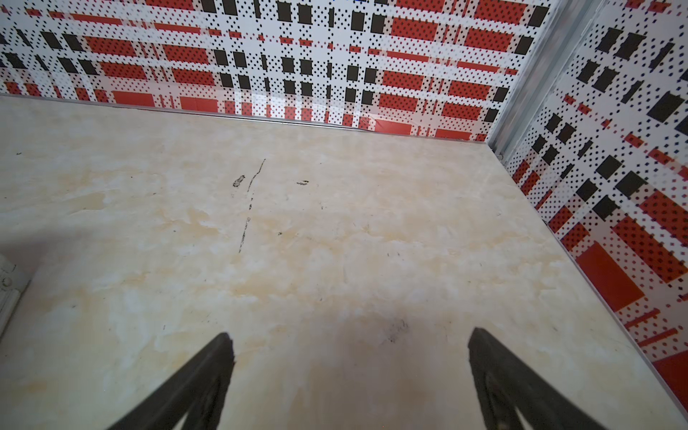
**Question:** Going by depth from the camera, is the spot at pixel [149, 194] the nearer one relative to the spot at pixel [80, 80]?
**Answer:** Yes

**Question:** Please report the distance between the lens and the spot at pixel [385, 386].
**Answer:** About 167 mm.

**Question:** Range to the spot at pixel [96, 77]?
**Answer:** 397 mm from the camera.

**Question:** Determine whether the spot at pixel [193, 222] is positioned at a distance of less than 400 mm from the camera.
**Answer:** Yes

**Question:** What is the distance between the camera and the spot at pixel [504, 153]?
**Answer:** The camera is 465 mm from the spot at pixel [504, 153].

